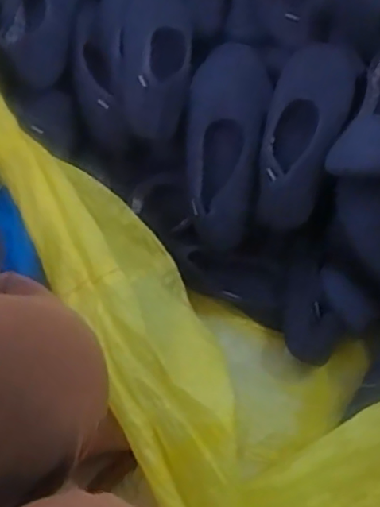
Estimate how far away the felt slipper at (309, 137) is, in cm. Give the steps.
Edge pixels: (330, 44), (270, 228)
Real span across the line of sight ≈ 25.9 cm
Span in the image = √((330 - 270)² + (228 - 44)²) = 194 px
Focal length ≈ 590 px
Depth = focal length · real span / span in the image = 590 · 25.9 / 194 = 78.8 cm
